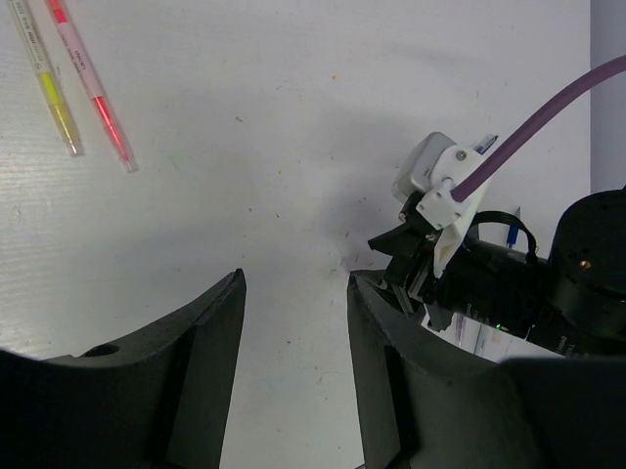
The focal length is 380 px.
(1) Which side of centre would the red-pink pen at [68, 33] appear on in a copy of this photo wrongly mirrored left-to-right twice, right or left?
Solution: left
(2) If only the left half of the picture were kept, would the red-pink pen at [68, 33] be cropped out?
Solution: no
